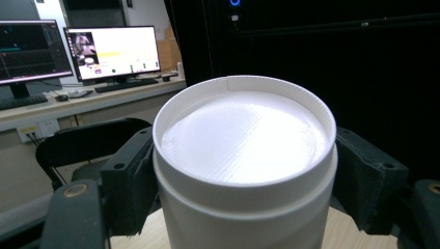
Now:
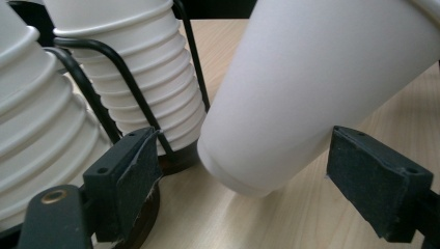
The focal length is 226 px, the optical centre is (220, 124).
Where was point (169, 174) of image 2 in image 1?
out of view
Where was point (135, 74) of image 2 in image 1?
out of view
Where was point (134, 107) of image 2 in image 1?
out of view
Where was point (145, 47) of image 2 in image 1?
out of view
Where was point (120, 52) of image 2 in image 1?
out of view
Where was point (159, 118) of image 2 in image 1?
out of view
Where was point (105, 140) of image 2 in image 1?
out of view
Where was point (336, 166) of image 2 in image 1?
on the gripper
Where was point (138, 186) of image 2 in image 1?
on the gripper
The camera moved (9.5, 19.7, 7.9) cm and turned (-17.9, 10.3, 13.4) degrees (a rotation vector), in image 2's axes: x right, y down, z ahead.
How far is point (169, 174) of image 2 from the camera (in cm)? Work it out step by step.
Match in image 1: out of view, so can't triangulate
Depth by eye ≈ 21.3 cm
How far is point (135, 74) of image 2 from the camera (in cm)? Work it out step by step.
Match in image 1: out of view, so can't triangulate
Depth by eye ≈ 15.9 cm
